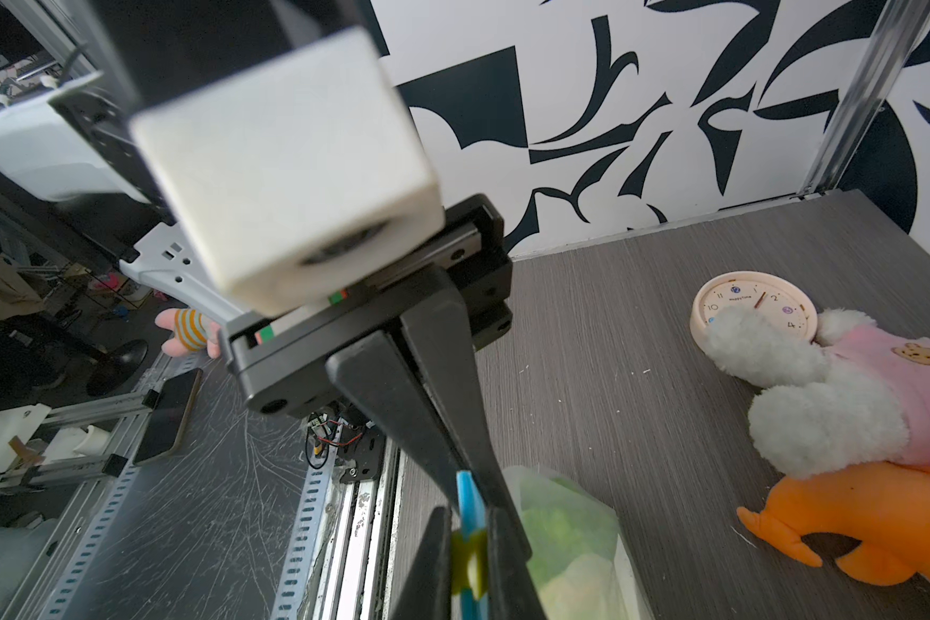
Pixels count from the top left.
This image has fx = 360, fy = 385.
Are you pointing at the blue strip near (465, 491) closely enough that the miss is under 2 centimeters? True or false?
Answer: True
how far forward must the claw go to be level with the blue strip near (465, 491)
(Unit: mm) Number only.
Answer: 5
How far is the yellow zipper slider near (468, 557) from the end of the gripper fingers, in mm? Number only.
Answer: 13
